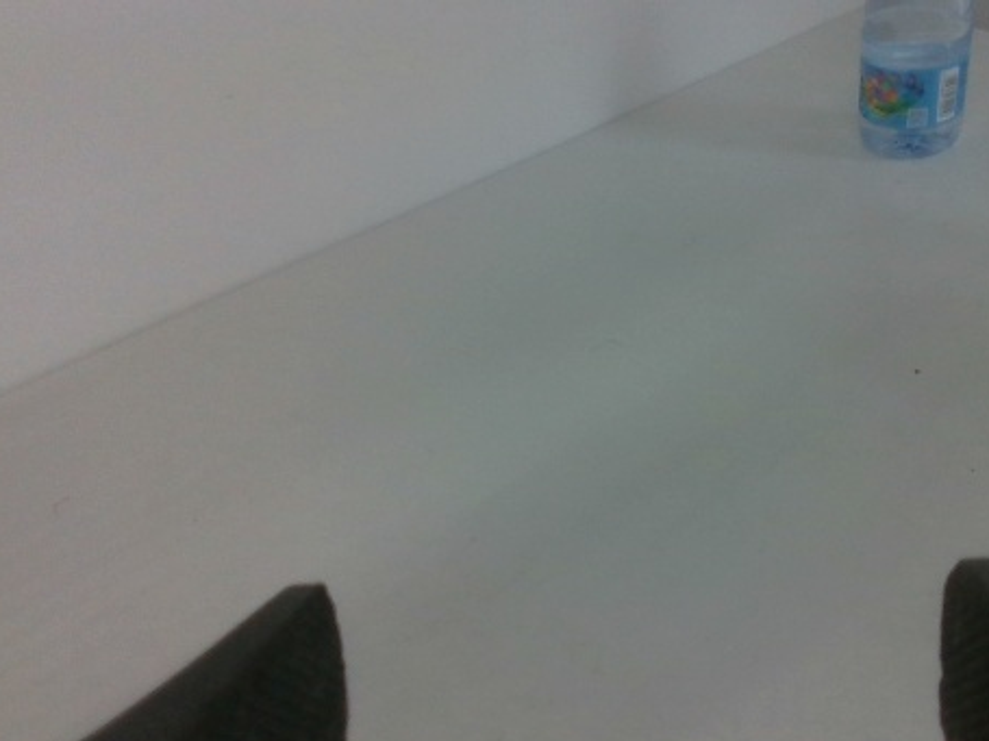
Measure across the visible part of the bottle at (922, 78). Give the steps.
True span ≈ 6.3 cm
Endpoints: (862, 75), (966, 81)
Span in the image = sqrt((966 - 862)^2 + (81 - 75)^2) = 104 px
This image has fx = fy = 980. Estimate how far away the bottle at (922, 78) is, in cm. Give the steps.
Depth = focal length * true span / span in the image = 980 * 6.3 / 104 = 59.4 cm
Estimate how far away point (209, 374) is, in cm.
56.5
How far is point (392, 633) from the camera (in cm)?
40.0
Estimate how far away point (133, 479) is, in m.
0.501
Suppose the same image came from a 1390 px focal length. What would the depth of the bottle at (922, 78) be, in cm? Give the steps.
Depth = focal length * true span / span in the image = 1390 * 6.3 / 104 = 84.2 cm
